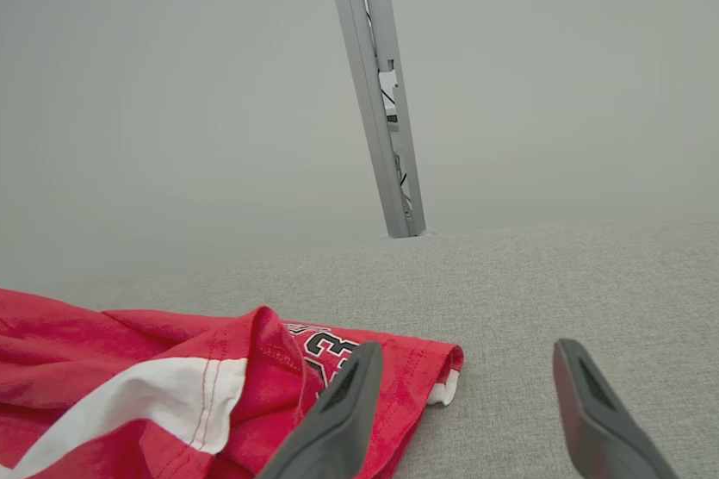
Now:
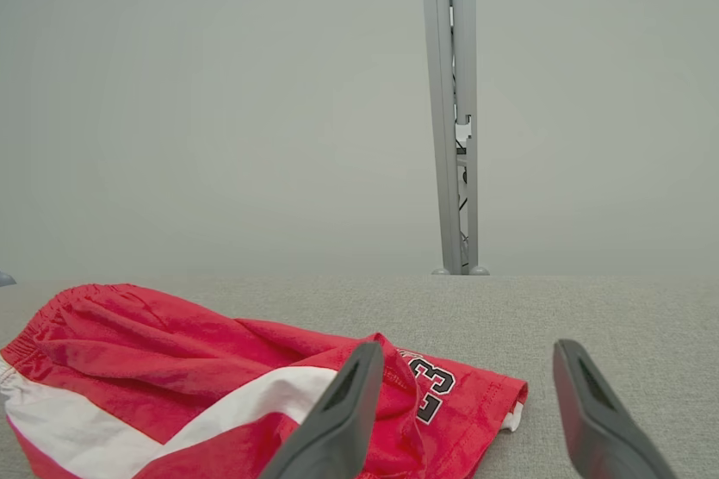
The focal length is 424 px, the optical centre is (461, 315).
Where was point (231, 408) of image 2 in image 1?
[77, 421]
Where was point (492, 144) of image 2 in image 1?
[422, 92]
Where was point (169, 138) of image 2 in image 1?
[59, 123]
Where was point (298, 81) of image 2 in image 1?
[193, 40]
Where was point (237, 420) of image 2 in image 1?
[84, 435]
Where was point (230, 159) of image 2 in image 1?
[132, 139]
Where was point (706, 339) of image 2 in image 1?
[665, 275]
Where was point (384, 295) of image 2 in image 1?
[306, 268]
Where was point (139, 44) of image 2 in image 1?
[7, 18]
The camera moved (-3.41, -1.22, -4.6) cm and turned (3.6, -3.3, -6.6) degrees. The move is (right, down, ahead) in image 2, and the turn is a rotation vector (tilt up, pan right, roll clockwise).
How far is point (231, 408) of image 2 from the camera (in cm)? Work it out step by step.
Same point in image 1: (77, 421)
Lens distortion: too large to triangulate
Estimated depth ≈ 23.0 cm
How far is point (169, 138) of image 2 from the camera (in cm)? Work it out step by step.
Same point in image 1: (59, 123)
Lens distortion: too large to triangulate
Estimated depth ≈ 71.0 cm
